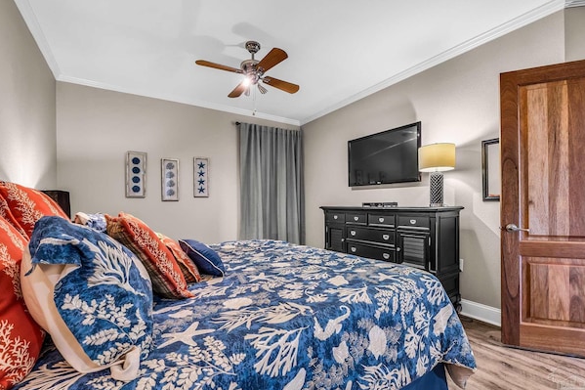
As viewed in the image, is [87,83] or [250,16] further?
[87,83]

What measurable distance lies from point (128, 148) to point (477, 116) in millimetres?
4064

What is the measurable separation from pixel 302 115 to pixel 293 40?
2.29 meters

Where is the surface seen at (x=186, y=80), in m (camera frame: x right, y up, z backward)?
(-1.33, 1.43, -3.51)

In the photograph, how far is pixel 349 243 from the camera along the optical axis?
11.6 ft

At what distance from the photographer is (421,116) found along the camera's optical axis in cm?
324

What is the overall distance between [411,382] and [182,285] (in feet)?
3.59

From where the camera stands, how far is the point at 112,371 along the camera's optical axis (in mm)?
692

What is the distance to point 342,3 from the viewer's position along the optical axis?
2207 mm

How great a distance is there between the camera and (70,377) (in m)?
0.69

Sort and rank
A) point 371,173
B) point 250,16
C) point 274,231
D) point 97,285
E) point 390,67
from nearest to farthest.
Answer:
1. point 97,285
2. point 250,16
3. point 390,67
4. point 371,173
5. point 274,231

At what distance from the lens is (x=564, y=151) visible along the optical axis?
2048 mm

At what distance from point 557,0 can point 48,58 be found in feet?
15.0

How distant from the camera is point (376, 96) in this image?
12.5 ft

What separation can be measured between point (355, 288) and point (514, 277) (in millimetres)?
1676

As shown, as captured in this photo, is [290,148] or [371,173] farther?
[290,148]

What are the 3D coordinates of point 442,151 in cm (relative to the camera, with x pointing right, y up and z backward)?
(142, 41, -269)

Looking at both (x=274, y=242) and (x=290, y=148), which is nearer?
(x=274, y=242)

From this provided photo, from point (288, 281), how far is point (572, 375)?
1952 mm

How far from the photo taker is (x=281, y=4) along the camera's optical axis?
2.21 m

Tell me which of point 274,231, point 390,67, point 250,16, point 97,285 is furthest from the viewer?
point 274,231

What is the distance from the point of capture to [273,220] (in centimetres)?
479

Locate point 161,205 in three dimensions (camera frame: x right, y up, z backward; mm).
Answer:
(-1812, -146, -3914)
